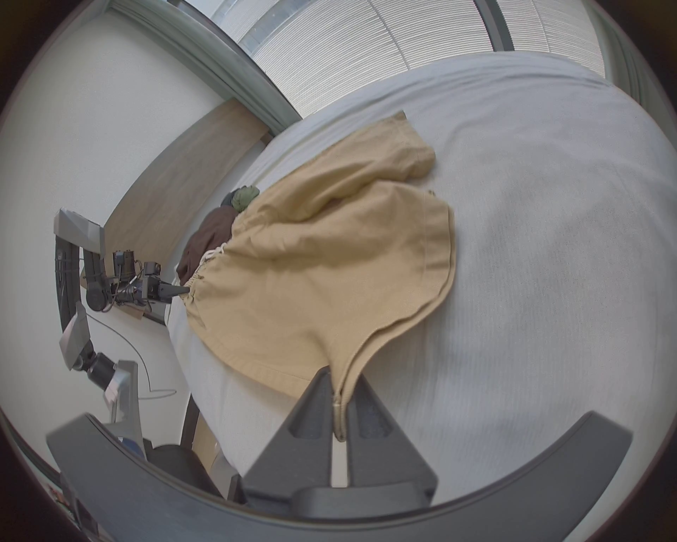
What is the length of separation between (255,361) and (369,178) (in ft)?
0.766

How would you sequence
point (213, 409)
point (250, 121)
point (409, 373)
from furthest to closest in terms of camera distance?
point (250, 121)
point (213, 409)
point (409, 373)

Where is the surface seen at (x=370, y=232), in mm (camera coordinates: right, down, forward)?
(29, -35, 161)

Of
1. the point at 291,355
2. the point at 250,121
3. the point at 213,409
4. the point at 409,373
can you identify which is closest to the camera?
the point at 409,373

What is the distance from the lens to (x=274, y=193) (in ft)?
0.849

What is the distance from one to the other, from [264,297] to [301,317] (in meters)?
0.071

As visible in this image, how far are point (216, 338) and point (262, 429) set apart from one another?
0.137m

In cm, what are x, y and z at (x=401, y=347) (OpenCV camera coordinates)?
(4.6, 5.5, 12.2)

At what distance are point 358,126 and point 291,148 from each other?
30.9 centimetres

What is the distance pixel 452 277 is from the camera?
118 mm

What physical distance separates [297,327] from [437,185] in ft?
0.662

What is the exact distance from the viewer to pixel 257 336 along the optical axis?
0.187 metres

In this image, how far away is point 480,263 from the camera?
0.114 m

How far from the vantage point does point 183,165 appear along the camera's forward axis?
29.48 inches

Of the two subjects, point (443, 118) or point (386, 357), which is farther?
point (443, 118)

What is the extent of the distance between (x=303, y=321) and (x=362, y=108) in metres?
0.608

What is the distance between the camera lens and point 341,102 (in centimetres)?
71.1

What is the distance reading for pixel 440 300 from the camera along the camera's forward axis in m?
0.112

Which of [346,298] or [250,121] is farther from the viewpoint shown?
[250,121]

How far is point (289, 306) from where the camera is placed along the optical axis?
0.613ft

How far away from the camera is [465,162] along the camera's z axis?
0.157 m

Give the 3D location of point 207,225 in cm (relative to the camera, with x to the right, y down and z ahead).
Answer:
(-44.0, -15.4, 52.7)

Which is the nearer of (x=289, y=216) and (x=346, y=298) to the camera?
(x=346, y=298)
